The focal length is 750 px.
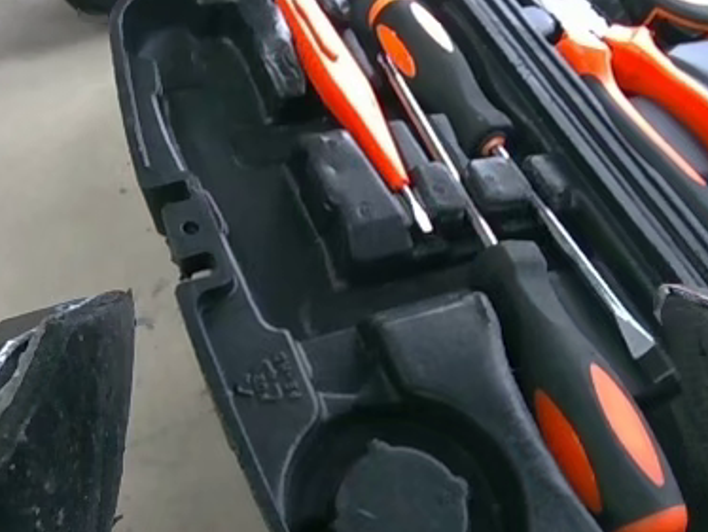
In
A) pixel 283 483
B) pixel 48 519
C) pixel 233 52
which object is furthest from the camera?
pixel 233 52

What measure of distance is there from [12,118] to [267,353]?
14.5cm

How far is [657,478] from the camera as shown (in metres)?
0.19

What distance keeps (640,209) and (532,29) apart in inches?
3.36

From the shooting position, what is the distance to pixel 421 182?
0.24 metres

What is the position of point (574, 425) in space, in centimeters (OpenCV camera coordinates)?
(5.7, 4.2, 20.0)

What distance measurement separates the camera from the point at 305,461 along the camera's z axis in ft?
0.61

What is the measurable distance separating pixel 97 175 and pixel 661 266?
0.19 metres

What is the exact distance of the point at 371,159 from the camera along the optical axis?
246mm

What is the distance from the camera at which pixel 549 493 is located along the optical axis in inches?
7.38

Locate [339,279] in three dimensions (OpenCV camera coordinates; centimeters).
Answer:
(-0.4, 0.4, 23.0)

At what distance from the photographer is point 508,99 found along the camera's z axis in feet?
0.89

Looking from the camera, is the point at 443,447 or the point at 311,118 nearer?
the point at 443,447

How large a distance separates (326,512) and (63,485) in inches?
4.67

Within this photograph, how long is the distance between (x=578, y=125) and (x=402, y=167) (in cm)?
6.7

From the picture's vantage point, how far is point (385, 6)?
0.941 ft

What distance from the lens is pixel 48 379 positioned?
72 mm

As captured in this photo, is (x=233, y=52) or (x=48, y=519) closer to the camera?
(x=48, y=519)

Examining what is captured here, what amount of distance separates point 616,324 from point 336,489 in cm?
9.9

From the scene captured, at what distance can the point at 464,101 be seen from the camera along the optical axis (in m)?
0.26

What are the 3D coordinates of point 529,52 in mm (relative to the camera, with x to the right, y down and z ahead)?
(65, -80, 279)

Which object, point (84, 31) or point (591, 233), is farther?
point (84, 31)

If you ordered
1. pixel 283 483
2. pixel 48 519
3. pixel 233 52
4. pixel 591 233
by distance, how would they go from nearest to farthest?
pixel 48 519 < pixel 283 483 < pixel 591 233 < pixel 233 52
